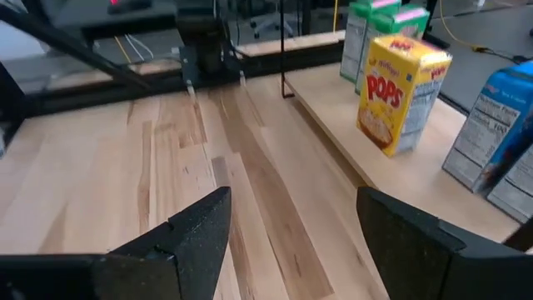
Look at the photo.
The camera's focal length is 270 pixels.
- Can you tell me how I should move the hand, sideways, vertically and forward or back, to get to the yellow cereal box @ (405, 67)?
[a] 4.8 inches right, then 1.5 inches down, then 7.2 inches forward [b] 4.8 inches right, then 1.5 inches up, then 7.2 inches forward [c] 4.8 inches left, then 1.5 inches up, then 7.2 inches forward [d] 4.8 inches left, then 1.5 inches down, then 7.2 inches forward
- [b]
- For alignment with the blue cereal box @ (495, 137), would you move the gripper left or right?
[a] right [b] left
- [a]
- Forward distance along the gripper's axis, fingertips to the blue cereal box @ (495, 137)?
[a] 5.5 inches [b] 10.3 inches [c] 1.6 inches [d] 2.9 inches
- [a]
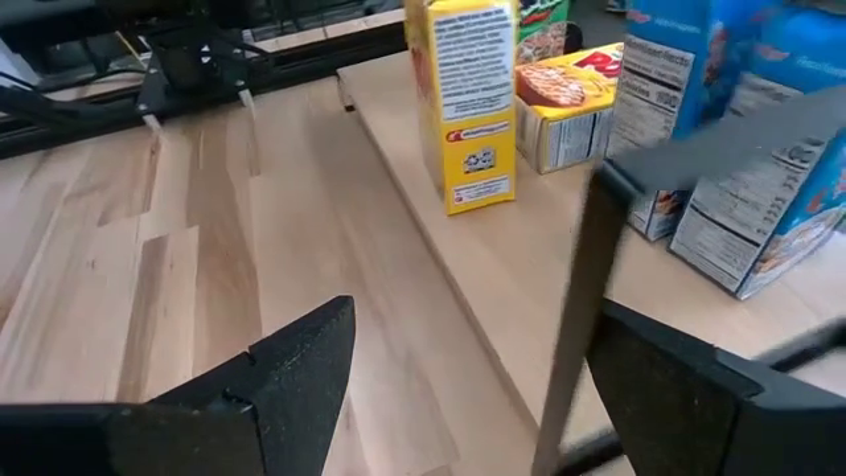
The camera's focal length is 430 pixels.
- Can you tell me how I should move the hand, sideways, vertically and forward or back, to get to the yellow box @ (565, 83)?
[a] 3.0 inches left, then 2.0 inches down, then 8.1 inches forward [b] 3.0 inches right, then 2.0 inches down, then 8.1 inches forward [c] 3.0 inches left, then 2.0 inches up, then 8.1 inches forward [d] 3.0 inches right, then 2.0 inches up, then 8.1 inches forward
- [d]
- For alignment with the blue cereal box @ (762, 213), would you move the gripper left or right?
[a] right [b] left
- [a]
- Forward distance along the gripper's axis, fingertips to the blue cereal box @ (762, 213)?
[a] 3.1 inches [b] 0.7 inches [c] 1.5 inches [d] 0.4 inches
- [a]
